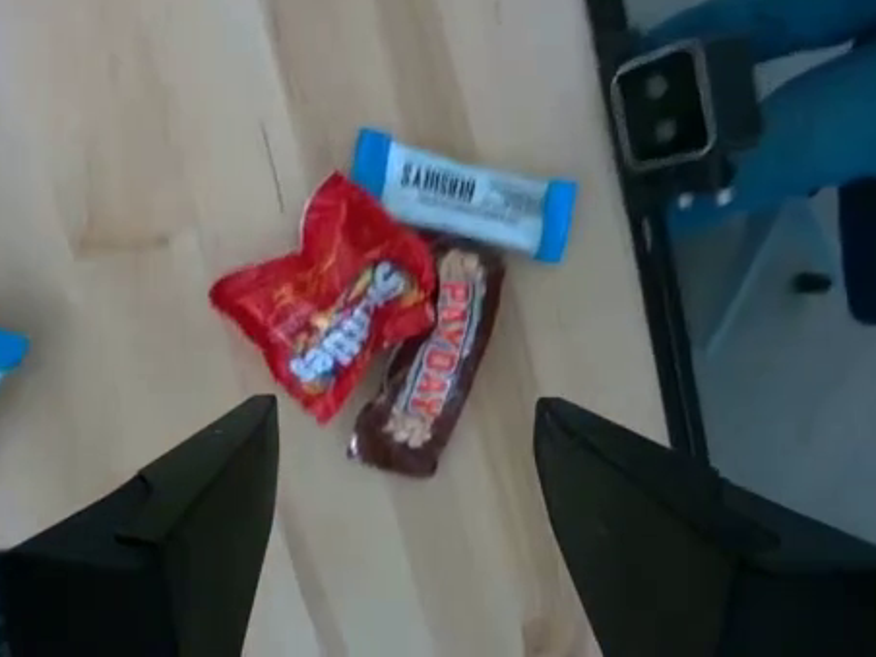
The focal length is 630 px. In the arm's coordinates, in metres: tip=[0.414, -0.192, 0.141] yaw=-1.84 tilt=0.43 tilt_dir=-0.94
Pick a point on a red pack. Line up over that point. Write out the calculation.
Red pack: pixel (328, 305)
Where the gripper would land: (286, 359)
Offset right in the picture ≈ 0.014 m
Offset up in the picture ≈ 0.020 m
Picture right, in the arm's axes = (cos(yaw), sin(yaw)) = (cos(-1.84), sin(-1.84)) = (-0.266, -0.964)
Picture up, in the arm's axes = (-sin(yaw), cos(yaw)) = (0.964, -0.266)
Move = offset right * picture right + offset up * picture up = 0.014 * (-0.266, -0.964) + 0.020 * (0.964, -0.266) = (0.016, -0.019) m
New position = tip + move = (0.414, -0.192) + (0.016, -0.019) = (0.430, -0.211) m
Length of the move = sqrt(0.016^2 + (-0.019)^2) = 0.025 m
Already lined up (within 0.02 m)? 0.025 >= 0.02, so no
